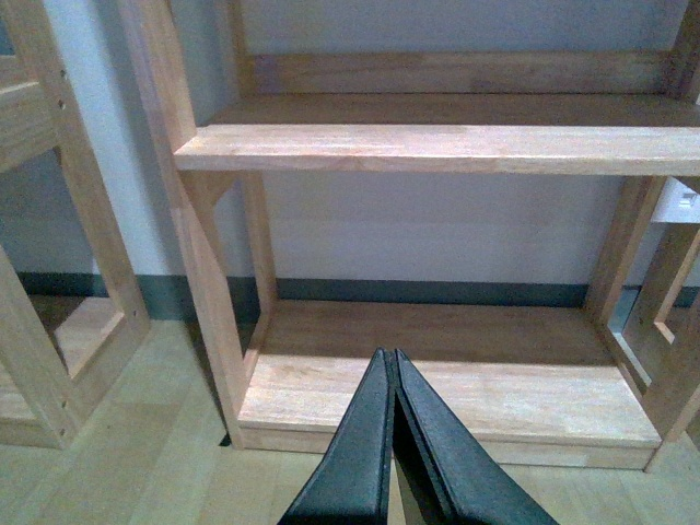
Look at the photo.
So how far away from us is the surface at [518, 463] in this picture in millimeters? Roughly is fine. Just the number. 660
Checking: how far is the surface at [259, 374] from my camera right now in millimeters? Roughly is fine. Just the number. 723
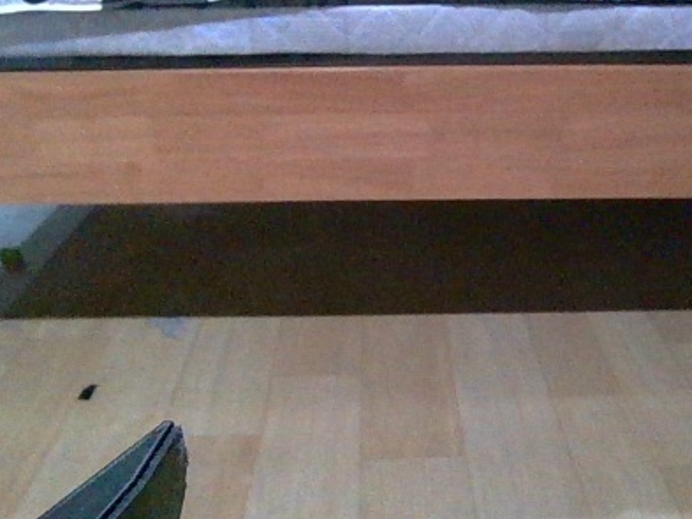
So how far away from us is the surface at [483, 414] in this picture in millimeters? Roughly is fine. Just the number. 894
Checking: how far is the surface at [412, 25] from my camera right now in millimeters? Roughly is fine. Just the number. 829
